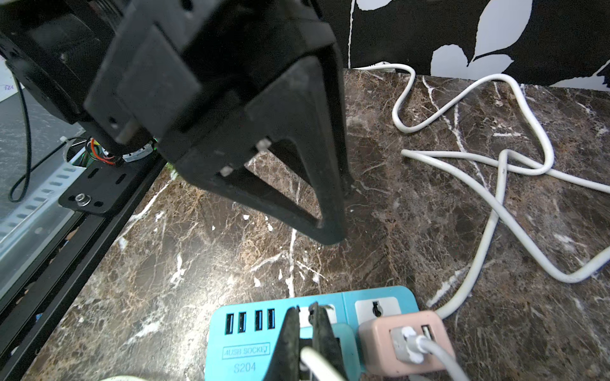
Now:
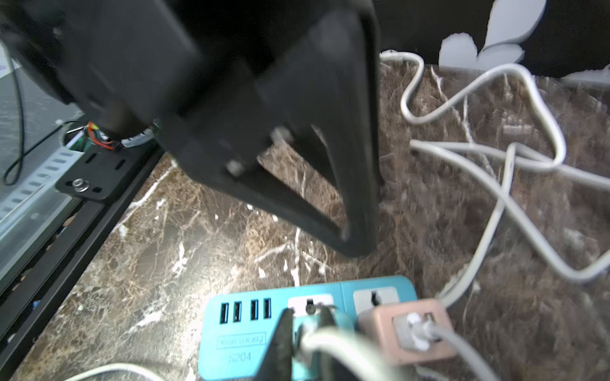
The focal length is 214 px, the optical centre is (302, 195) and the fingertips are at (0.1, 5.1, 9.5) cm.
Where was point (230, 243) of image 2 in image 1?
[227, 254]
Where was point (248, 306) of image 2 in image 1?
[253, 317]
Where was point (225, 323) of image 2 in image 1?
[230, 334]
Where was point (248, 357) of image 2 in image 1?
[253, 367]
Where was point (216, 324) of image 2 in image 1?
[221, 334]
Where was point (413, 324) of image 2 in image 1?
[407, 338]
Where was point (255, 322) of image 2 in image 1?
[260, 332]
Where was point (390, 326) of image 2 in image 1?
[388, 338]
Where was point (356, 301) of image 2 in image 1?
[358, 311]
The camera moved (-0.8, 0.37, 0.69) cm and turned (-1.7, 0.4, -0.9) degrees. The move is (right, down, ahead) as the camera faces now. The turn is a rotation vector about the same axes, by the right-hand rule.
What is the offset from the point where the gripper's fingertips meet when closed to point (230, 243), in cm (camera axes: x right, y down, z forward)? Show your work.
Match in image 1: (227, 254)
Lens distortion: small
With the camera's turn undone = (227, 254) rotated by (1.7, -0.4, 0.9) degrees = (225, 246)
Shift in x = 225 − 230 = -5 px, too small to triangulate
Depth by eye ≈ 21.2 cm
Right of the camera ≈ -7.1 cm
Down from the camera ≈ 4.4 cm
Offset = (right, down, depth) − fingertips = (-7.1, 4.4, 21.2) − (0.1, 5.1, 9.5) = (-7.2, -0.7, 11.7) cm
Would closing now pinch that exact spot? no
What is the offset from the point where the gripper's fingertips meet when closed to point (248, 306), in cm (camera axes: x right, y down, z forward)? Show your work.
Match in image 1: (253, 317)
Lens distortion: small
With the camera's turn undone = (253, 317) rotated by (1.7, -0.4, 0.9) degrees = (250, 308)
Shift in x = 250 − 248 = 2 px, too small to triangulate
Depth by eye ≈ 15.7 cm
Right of the camera ≈ -3.9 cm
Down from the camera ≈ 7.6 cm
Offset = (right, down, depth) − fingertips = (-3.9, 7.6, 15.7) − (0.1, 5.1, 9.5) = (-4.0, 2.5, 6.2) cm
Would closing now pinch that exact spot? no
